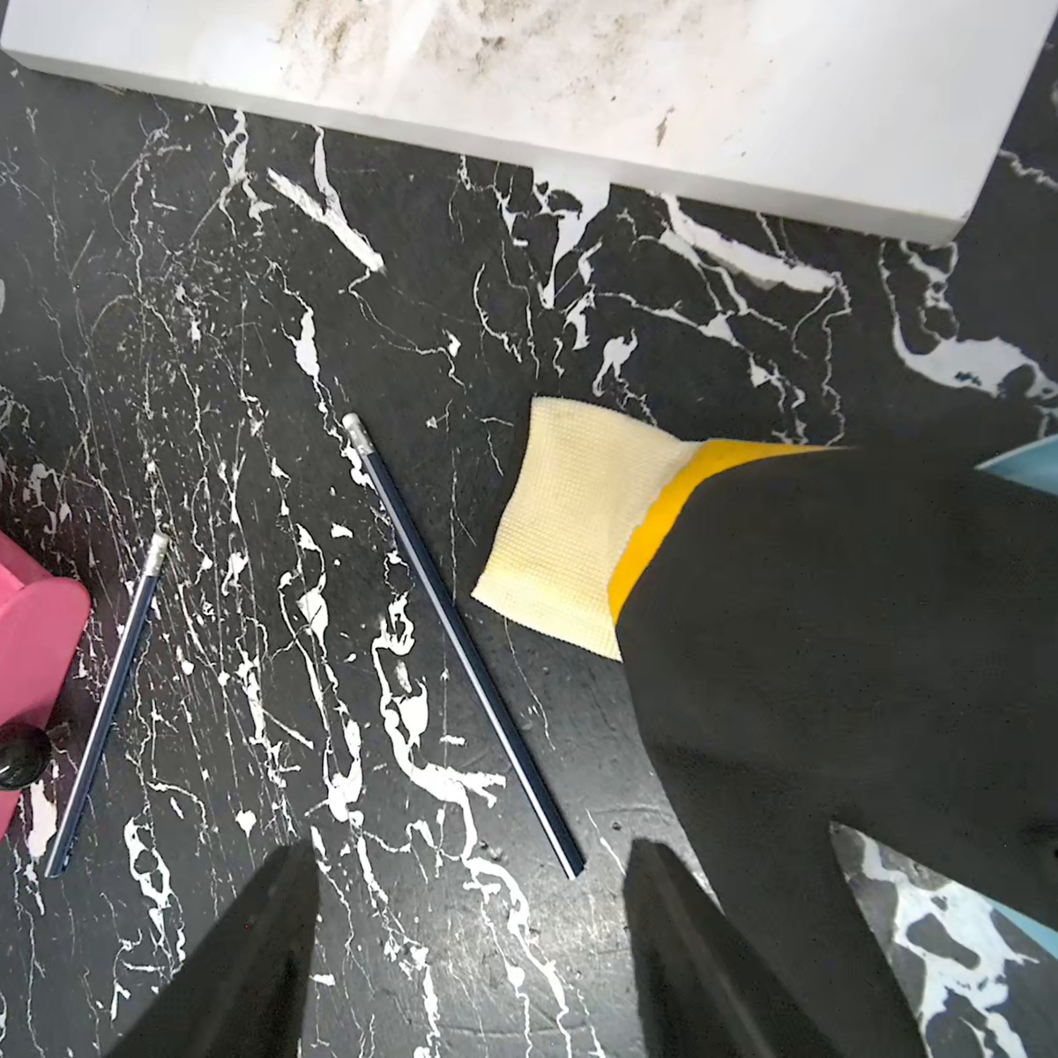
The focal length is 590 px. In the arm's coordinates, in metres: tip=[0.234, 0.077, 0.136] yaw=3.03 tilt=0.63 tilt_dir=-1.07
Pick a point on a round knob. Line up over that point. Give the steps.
Round knob: pixel (13, 758)
Going straight down, the gripper lands at: (615, 704)
Error right in the image ≈ -0.292 m
Error up in the image ≈ -0.046 m
Image right, in the arm's axes = (cos(yaw), sin(yaw)) = (cos(3.03), sin(3.03)) = (-0.994, 0.111)
Image up, in the arm's axes = (-sin(yaw), cos(yaw)) = (-0.111, -0.994)
Move = error right * image right + error up * image up = -0.292 * (-0.994, 0.111) + (-0.046) * (-0.111, -0.994) = (0.295, 0.013) m
Target = tip + move = (0.234, 0.077) + (0.295, 0.013) = (0.529, 0.090) m
Distance to move = sqrt(0.295^2 + 0.013^2) = 0.295 m
Already lined up (within 0.02 m)? 0.295 >= 0.02, so no
